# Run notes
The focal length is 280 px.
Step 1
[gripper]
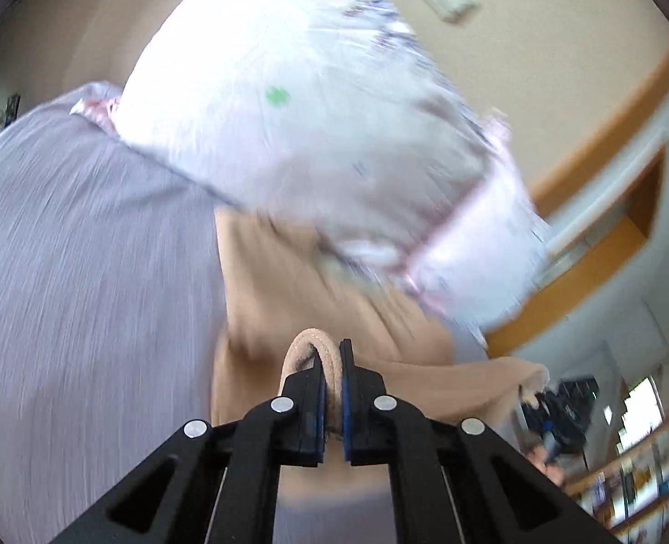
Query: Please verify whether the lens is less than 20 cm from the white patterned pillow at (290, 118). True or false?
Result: False
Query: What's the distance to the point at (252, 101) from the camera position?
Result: The camera's distance to the point at (252, 101) comes out to 24.3 cm.
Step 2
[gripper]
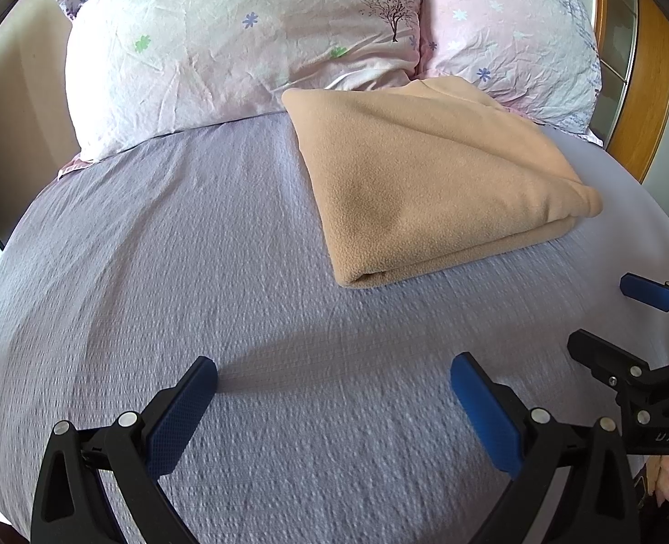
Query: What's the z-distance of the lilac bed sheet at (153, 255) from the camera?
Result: From the viewpoint of this photo, the lilac bed sheet at (153, 255) is 14.5 cm away.
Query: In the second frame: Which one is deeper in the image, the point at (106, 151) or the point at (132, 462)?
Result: Of the point at (132, 462) and the point at (106, 151), the camera is farther from the point at (106, 151).
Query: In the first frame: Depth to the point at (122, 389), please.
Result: Measured from the camera, the point at (122, 389) is 13.0 cm away.
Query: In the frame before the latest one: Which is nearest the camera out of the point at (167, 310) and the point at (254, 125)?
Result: Looking at the point at (167, 310) and the point at (254, 125), the camera sits closer to the point at (167, 310).
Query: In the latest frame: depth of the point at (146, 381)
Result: The picture puts the point at (146, 381) at a depth of 9.8 cm.
